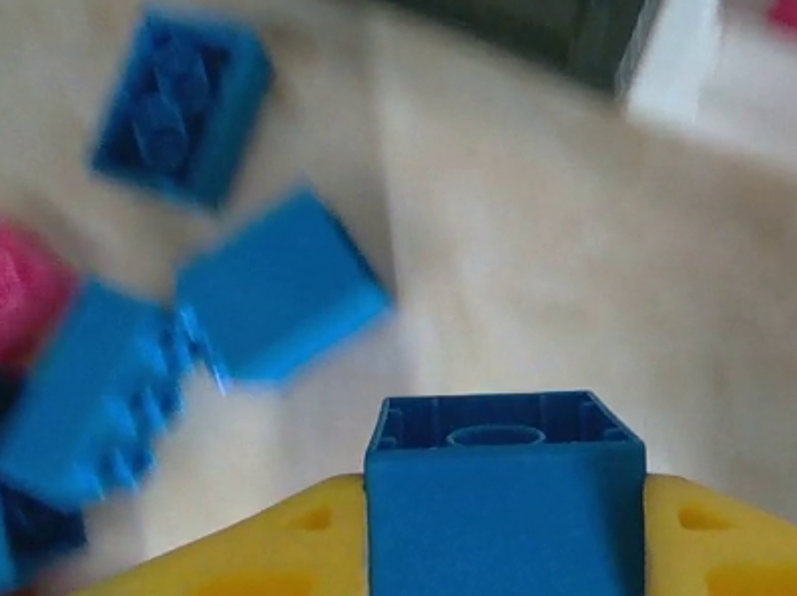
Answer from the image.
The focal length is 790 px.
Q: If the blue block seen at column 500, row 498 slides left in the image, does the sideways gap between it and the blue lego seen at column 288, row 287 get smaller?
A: yes
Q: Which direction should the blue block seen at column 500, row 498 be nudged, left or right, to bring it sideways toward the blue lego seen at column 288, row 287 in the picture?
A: left
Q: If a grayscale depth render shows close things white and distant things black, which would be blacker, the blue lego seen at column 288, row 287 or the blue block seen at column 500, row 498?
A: the blue lego
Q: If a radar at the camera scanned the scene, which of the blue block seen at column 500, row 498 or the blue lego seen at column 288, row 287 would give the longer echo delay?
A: the blue lego
